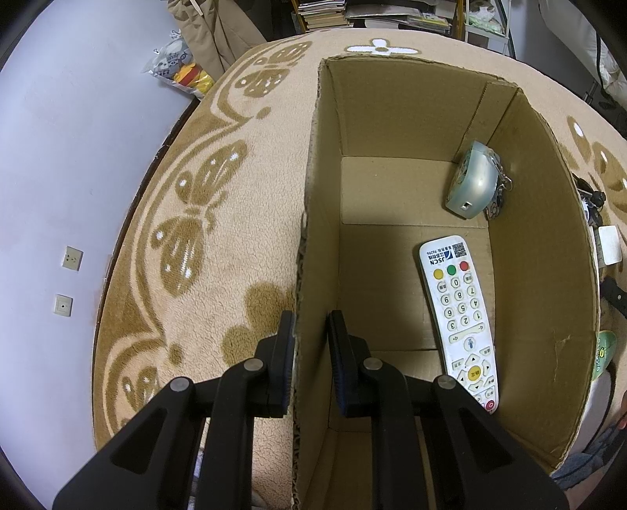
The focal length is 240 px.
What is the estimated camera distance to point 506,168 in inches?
5.18

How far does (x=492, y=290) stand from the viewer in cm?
15.7

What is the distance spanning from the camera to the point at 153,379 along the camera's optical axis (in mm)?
218

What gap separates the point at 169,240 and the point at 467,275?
31.5cm

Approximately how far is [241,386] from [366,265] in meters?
0.140

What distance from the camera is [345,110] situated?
155mm

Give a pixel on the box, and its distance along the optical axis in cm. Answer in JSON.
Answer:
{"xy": [310, 243], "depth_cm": 8.9}

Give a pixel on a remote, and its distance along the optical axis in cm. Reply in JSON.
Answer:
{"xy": [459, 310], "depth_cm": 14.7}

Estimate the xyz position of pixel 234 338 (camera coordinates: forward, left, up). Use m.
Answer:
(0.203, 0.069, -0.075)

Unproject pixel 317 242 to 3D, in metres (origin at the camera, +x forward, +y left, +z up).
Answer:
(0.102, -0.003, 0.006)

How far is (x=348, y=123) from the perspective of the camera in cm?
16.8

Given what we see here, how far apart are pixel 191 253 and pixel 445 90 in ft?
0.927

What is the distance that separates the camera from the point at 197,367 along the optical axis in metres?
0.205

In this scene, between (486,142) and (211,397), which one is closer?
(211,397)

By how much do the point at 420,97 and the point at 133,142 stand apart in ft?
3.776

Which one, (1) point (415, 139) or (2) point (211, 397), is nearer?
(2) point (211, 397)

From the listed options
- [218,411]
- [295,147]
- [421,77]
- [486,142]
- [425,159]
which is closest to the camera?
[218,411]

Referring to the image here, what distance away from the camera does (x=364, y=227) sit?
19.3 centimetres

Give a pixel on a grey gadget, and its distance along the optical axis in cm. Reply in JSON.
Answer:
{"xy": [472, 184], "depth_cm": 13.8}

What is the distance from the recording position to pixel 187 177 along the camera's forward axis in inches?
11.35
